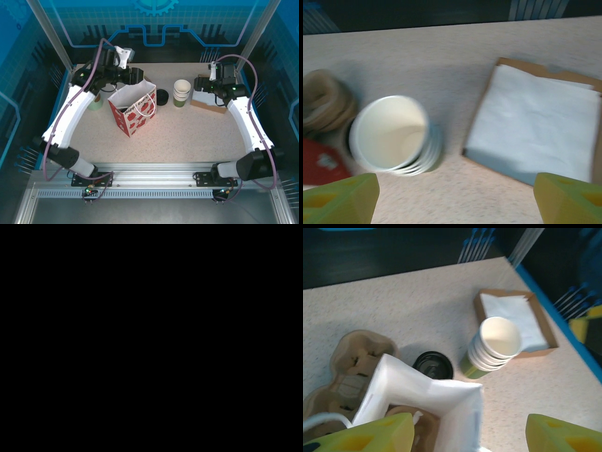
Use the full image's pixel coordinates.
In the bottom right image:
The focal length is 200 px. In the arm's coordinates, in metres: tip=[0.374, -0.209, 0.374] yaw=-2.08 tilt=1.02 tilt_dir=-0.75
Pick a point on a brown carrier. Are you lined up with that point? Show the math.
Brown carrier: pixel (429, 431)
Spot straight below the gripper: (404, 450)
Error right in the picture ≈ 0.040 m
Error up in the picture ≈ 0.034 m
Picture right, in the arm's axes = (cos(yaw), sin(yaw)) = (cos(-2.08), sin(-2.08)) = (-0.487, -0.873)
Picture up, in the arm's axes = (-sin(yaw), cos(yaw)) = (0.873, -0.487)
Move = error right * picture right + error up * picture up = 0.040 * (-0.487, -0.873) + 0.034 * (0.873, -0.487) = (0.010, -0.051) m
Target = tip + move = (0.374, -0.209) + (0.010, -0.051) = (0.384, -0.260) m
Length of the move = sqrt(0.010^2 + (-0.051)^2) = 0.052 m
Lined up (within 0.02 m)? 0.052 >= 0.02, so no
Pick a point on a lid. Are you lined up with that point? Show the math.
Lid: pixel (432, 366)
Spot straight below the gripper: (404, 450)
Error right in the picture ≈ 0.032 m
Error up in the picture ≈ 0.169 m
Picture right, in the arm's axes = (cos(yaw), sin(yaw)) = (cos(-2.08), sin(-2.08)) = (-0.487, -0.873)
Picture up, in the arm's axes = (-sin(yaw), cos(yaw)) = (0.873, -0.487)
Move = error right * picture right + error up * picture up = 0.032 * (-0.487, -0.873) + 0.169 * (0.873, -0.487) = (0.132, -0.110) m
Target = tip + move = (0.374, -0.209) + (0.132, -0.110) = (0.506, -0.319) m
Length of the move = sqrt(0.132^2 + (-0.110)^2) = 0.172 m
Lined up (within 0.02 m)? 0.172 >= 0.02, so no
